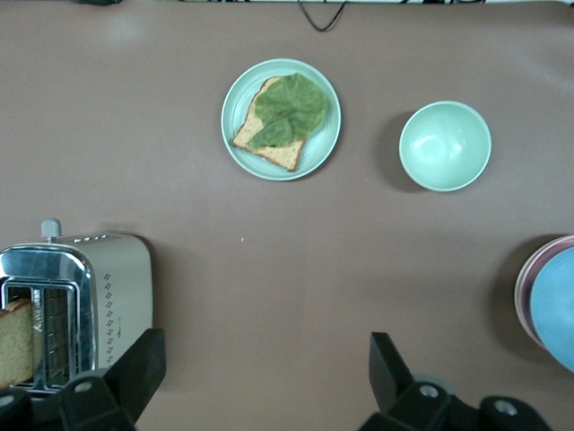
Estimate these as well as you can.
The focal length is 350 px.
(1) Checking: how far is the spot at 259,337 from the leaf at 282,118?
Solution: 37.6 centimetres.
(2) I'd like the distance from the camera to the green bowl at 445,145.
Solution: 56.0 centimetres.
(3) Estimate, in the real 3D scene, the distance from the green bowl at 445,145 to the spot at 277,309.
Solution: 39.3 centimetres.
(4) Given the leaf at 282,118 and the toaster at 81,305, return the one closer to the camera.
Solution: The toaster.
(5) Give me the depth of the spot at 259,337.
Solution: 61.4 centimetres.
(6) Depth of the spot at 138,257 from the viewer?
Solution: 57.6 centimetres.
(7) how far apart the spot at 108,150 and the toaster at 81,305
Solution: 29.6 centimetres.
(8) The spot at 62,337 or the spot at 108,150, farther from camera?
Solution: The spot at 108,150.
